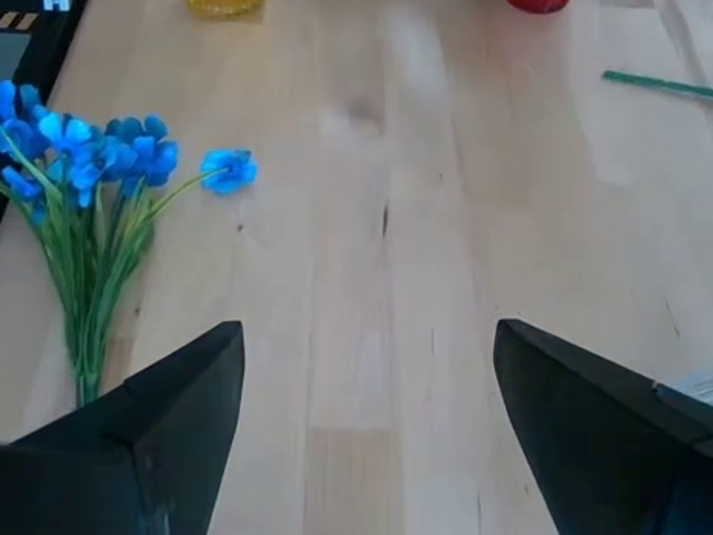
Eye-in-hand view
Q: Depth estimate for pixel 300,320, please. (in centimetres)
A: about 27.5 cm
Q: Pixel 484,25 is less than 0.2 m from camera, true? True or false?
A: false
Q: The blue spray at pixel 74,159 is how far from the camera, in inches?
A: about 10.3 in
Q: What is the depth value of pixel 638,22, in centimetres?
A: about 42.8 cm
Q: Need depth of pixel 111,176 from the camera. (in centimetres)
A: about 27.8 cm
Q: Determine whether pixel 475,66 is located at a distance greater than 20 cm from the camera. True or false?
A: true
